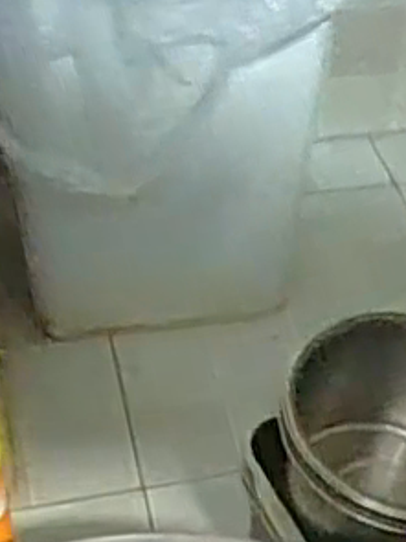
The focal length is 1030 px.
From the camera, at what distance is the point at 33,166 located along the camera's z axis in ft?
2.317

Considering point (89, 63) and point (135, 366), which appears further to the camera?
point (135, 366)

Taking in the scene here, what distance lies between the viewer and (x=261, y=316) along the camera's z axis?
2.783ft

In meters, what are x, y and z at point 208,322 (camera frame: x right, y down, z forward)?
(0.005, 0.042, 0.841)

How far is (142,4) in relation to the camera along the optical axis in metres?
0.643

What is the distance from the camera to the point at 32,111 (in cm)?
68.6

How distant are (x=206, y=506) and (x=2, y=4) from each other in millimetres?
363

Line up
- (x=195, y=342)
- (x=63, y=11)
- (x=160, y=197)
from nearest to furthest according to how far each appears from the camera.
(x=63, y=11)
(x=160, y=197)
(x=195, y=342)

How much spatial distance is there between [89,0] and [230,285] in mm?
266

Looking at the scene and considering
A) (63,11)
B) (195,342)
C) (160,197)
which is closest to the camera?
(63,11)

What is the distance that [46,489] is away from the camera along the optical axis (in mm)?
743

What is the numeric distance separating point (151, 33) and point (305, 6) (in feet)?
0.322

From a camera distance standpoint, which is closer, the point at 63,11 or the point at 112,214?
the point at 63,11

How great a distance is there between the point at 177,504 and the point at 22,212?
0.765 ft

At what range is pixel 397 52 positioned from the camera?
94.2 cm

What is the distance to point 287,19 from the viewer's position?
665mm

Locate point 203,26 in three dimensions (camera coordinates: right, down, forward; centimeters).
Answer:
(0.1, -15.2, 66.1)

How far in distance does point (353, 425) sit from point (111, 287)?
24.4 centimetres

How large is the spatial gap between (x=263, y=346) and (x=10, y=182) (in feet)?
0.868

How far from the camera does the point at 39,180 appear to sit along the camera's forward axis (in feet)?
2.333

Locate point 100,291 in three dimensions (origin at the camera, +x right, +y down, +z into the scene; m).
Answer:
(-0.078, 0.016, 0.801)

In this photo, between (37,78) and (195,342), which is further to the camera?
(195,342)

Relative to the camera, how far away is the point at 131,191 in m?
0.728
